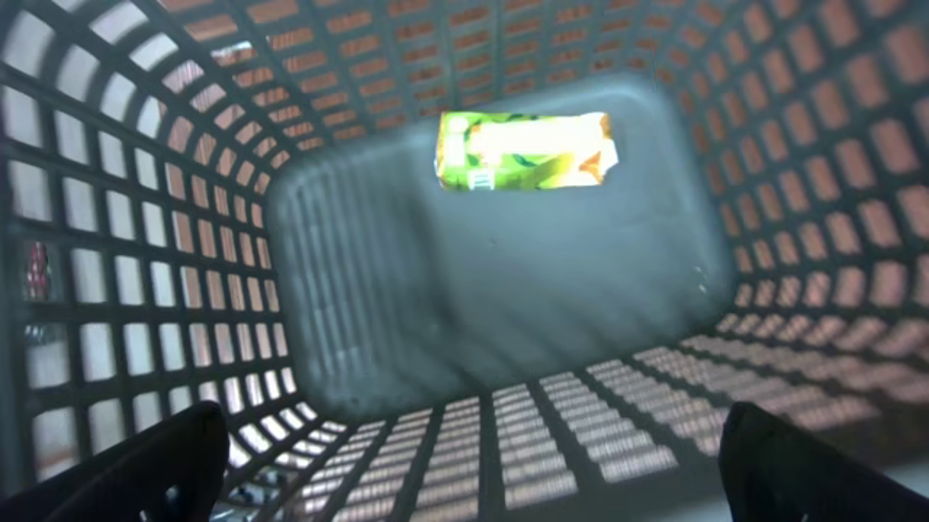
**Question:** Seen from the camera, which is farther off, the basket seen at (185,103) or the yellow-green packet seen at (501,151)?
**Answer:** yellow-green packet

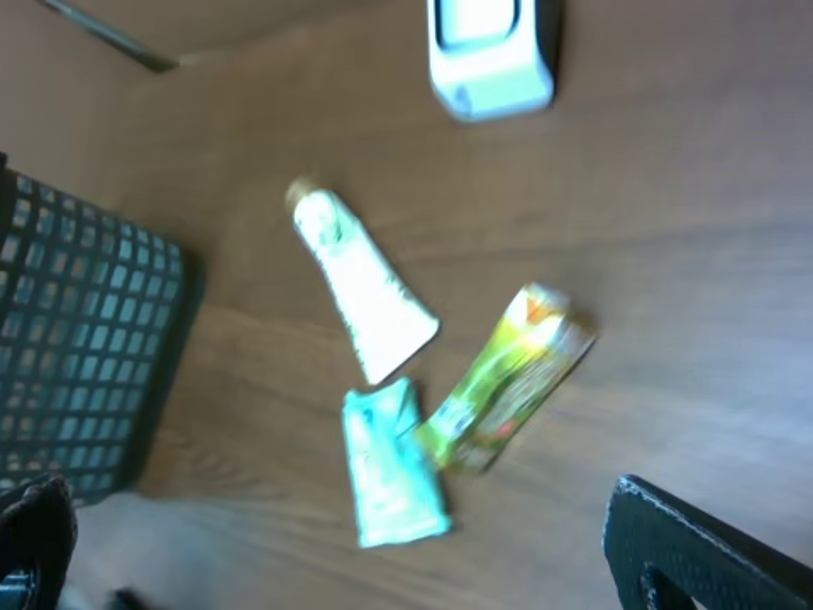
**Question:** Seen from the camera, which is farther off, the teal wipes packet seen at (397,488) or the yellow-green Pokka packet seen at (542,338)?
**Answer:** teal wipes packet

